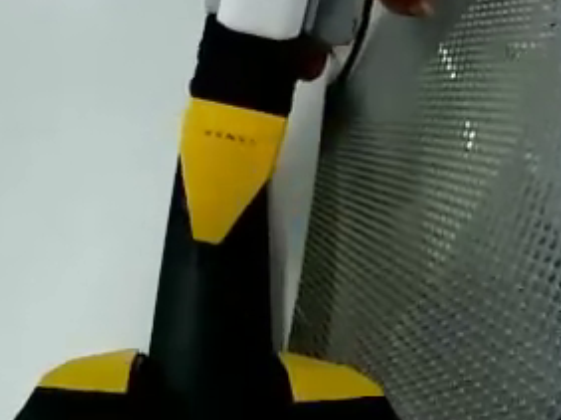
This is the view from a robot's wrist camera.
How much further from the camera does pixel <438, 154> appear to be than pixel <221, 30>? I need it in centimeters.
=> 5.9 cm
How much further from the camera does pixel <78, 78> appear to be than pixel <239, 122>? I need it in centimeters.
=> 11.9 cm
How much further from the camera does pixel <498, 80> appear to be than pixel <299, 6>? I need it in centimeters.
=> 4.3 cm
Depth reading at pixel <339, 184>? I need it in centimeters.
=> 20.8 cm
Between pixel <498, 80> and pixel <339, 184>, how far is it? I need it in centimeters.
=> 9.6 cm
